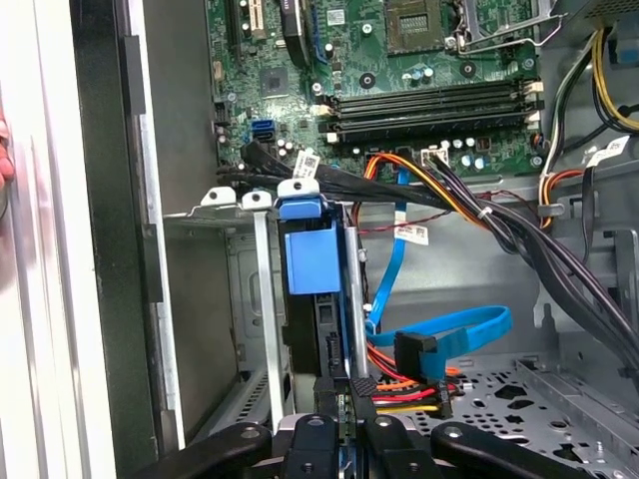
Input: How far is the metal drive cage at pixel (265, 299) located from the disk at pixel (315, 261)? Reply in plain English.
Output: ~2.8 centimetres
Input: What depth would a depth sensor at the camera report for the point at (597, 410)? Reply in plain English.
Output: Depth: 22.1 centimetres.
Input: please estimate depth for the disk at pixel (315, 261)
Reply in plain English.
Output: The depth is 16.5 centimetres.
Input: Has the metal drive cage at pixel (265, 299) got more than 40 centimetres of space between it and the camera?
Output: no
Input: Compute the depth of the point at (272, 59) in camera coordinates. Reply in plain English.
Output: 30.6 centimetres from the camera.
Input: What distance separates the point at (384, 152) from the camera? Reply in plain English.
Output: 29.4 centimetres from the camera.
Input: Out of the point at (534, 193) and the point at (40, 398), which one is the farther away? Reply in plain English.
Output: It would be the point at (40, 398).
